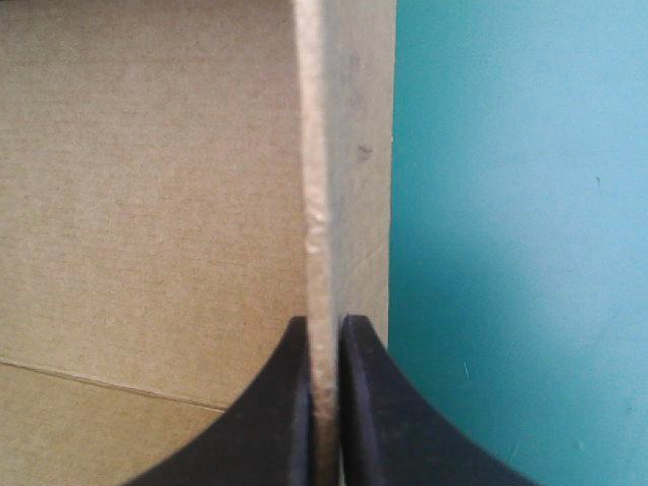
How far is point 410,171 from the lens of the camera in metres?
0.402

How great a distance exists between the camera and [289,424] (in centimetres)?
7.6

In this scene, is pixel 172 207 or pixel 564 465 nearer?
pixel 172 207

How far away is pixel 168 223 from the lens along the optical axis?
17.9 centimetres

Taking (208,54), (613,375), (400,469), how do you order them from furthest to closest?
(613,375) > (208,54) > (400,469)

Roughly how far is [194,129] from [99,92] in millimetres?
35

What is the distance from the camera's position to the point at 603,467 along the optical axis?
1.019 feet

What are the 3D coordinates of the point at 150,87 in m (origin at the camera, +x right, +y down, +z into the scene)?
(-0.058, -0.052, 0.168)

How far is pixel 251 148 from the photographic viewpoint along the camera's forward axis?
17.1cm

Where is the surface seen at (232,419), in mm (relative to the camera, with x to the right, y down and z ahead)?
(-14, 26, 77)

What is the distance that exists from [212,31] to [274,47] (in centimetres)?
2.1

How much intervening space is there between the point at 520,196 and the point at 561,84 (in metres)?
0.088

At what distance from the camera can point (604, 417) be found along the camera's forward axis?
1.036 feet

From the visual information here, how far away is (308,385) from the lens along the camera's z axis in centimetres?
9.0

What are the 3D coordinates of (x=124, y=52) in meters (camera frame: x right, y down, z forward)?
(-0.066, -0.064, 0.166)

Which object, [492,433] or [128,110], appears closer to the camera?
[128,110]

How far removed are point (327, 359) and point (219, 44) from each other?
4.49 inches

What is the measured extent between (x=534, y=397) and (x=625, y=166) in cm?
16.5

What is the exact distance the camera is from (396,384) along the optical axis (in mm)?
89

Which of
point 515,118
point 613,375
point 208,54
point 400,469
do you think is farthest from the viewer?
point 515,118

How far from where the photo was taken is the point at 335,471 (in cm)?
10.0

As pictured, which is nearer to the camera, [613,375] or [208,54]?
[208,54]

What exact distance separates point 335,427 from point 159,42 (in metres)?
0.133
